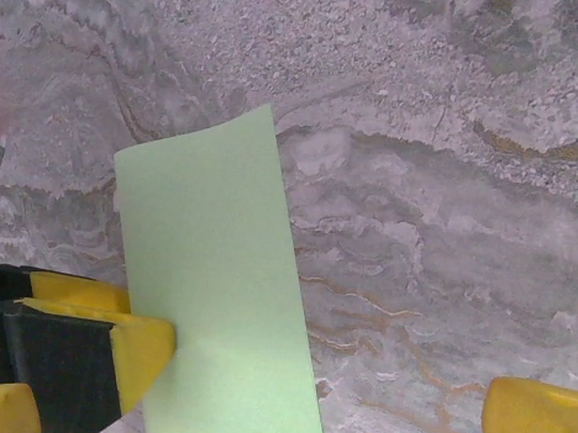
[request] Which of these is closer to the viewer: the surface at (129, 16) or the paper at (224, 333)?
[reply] It's the paper at (224, 333).
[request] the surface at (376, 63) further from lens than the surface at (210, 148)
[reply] no
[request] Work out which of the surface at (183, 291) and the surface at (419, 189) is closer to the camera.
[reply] The nearer one is the surface at (419, 189).
